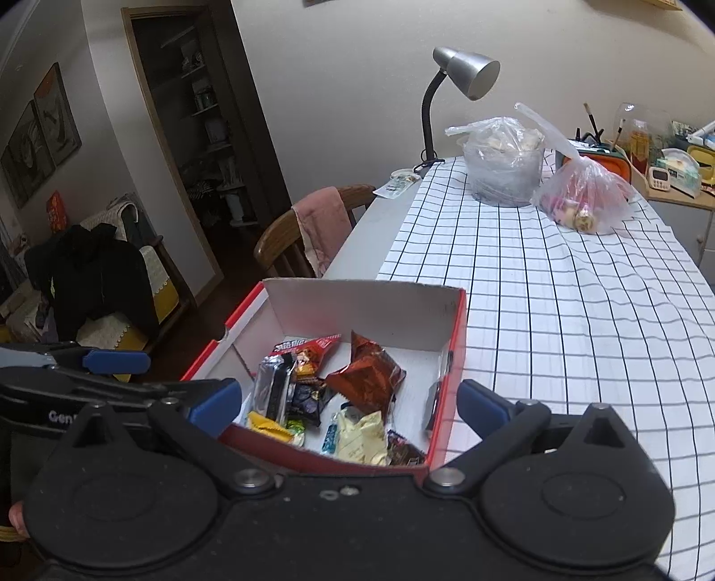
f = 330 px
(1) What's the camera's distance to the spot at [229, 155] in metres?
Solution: Approximately 2.862 m.
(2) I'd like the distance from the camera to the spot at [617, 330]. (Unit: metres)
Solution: Its depth is about 0.365 m.
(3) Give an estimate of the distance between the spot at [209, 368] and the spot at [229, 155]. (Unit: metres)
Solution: Around 3.095 m, point to point.
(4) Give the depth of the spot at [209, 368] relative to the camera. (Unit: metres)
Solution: Looks like 0.368 m.
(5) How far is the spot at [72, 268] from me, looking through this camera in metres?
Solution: The camera is 1.193 m from the spot at [72, 268].
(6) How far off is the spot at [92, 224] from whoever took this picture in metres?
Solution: 1.532 m, roughly.
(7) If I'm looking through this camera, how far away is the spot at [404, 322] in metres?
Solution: Close to 0.415 m.
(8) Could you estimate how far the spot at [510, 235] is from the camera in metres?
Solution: It's about 0.612 m away.
